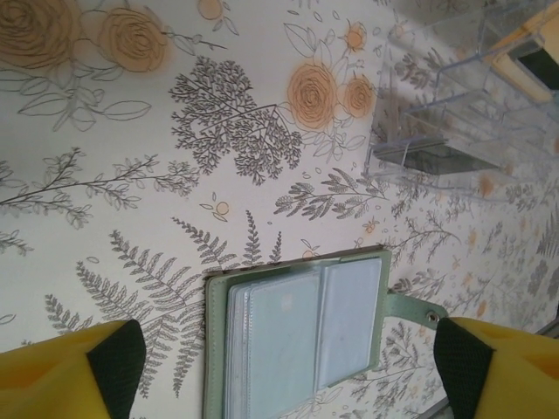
What's the distance from the claw tips to the grey-green bifold card holder near (293,329), in mm? Roughly is fine. Digits only.
131

